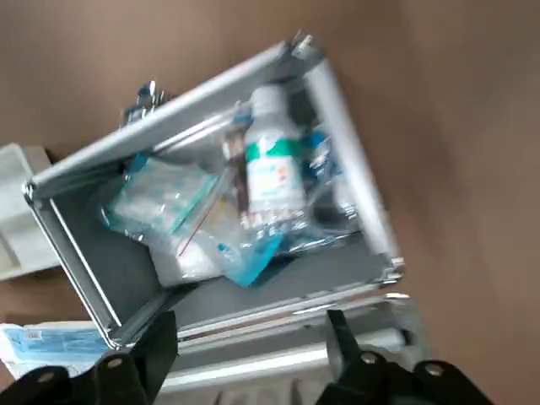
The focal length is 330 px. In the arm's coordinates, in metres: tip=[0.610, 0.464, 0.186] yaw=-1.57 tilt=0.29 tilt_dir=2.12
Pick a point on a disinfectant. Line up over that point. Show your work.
Disinfectant: pixel (270, 164)
Going straight down, the gripper lands at: (300, 228)
Gap right in the image ≈ -0.019 m
Gap up in the image ≈ 0.058 m
Image right, in the arm's axes = (cos(yaw), sin(yaw)) = (cos(-1.57), sin(-1.57)) = (0.001, -1.000)
Image up, in the arm's axes = (-sin(yaw), cos(yaw)) = (1.000, 0.001)
Move = gap right × image right + gap up × image up = -0.019 × (0.001, -1.000) + 0.058 × (1.000, 0.001) = (0.058, 0.019) m
Goal = tip + move = (0.610, 0.464) + (0.058, 0.019) = (0.668, 0.483) m
Distance to move = √(0.058² + 0.019²) = 0.061 m
Lined up before the move (within 0.02 m)? 0.061 ≥ 0.02, so no
